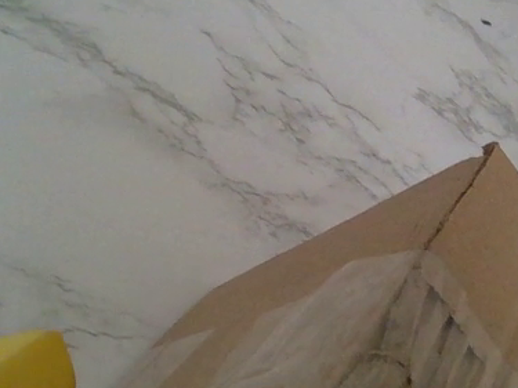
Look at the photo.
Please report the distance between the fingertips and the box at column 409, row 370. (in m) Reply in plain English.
Distance from the claw tips to the box at column 409, row 370 is estimated at 0.013 m.
